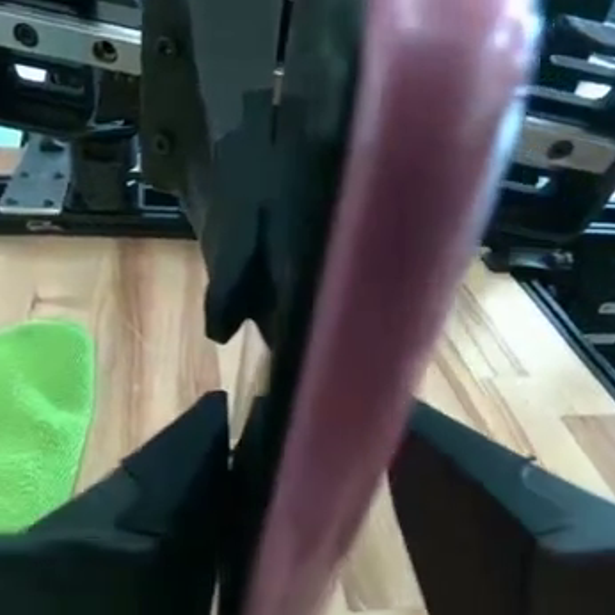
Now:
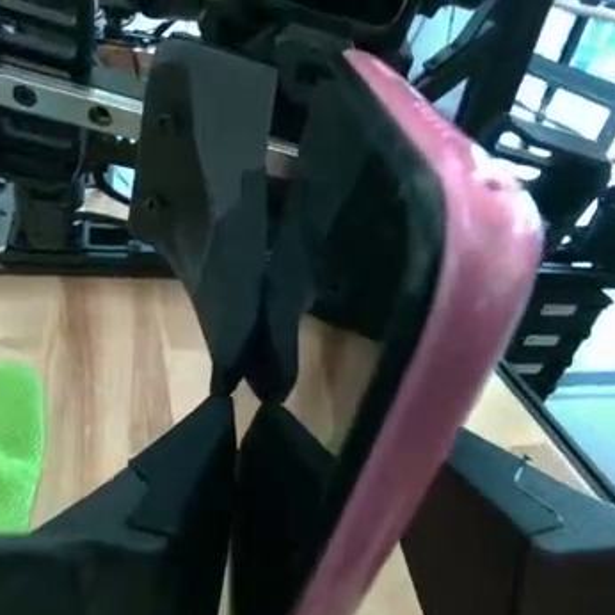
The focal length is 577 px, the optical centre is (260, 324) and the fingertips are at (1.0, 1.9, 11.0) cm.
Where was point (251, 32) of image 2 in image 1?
out of view
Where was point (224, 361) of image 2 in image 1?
[224, 291]
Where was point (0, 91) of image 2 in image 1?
[1, 31]
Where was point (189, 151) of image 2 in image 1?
[191, 78]
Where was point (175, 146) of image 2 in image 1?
[177, 74]
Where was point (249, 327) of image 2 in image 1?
[247, 258]
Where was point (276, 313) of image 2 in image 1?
[273, 242]
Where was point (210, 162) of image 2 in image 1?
[209, 86]
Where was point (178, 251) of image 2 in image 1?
[190, 194]
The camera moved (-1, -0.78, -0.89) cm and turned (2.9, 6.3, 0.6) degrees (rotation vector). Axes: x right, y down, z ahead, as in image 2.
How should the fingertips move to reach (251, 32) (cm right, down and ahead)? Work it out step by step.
Match in image 1: out of view, so can't triangulate
Depth by eye ~ 15.9 cm
Right of the camera = (x - centre x) * depth / focal length = (251 - 260) * 15.9 / 577 = -0.2 cm
Down from the camera = (y - centre y) * depth / focal length = (32 - 324) * 15.9 / 577 = -8.0 cm
From the fingertips = (right, down, depth) - fingertips = (-0.2, -8.0, 15.9) - (1.0, 1.9, 11.0) = (-1.2, -9.9, 4.9) cm
Between the fingers? no
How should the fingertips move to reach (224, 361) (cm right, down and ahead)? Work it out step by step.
Match in image 1: (224, 291)
Lens distortion: small
With the camera's turn undone = (224, 291) rotated by (-2.9, -6.3, -0.6) degrees = (160, 321)
Shift in x = 160 - 224 = -64 px
Pixels from centre = 160 - 260 = -100 px
Depth = (focal length * move right - pixels from centre * move ahead) / shift = (577 * (-1) - (-100) * (-0.89)) / (-64) = (-577 - 89) / (-64) = -666 / (-64) = 10.4 cm
Right of the camera = (x - centre x) * depth / focal length = (224 - 260) * 10.4 / 577 = -0.6 cm
Down from the camera = (y - centre y) * depth / focal length = (361 - 324) * 10.4 / 577 = 0.7 cm
From the fingertips = (right, down, depth) - fingertips = (-0.6, 0.7, 10.4) - (1.0, 1.9, 11.0) = (-1.6, -1.2, -0.6) cm
Between the fingers? maybe
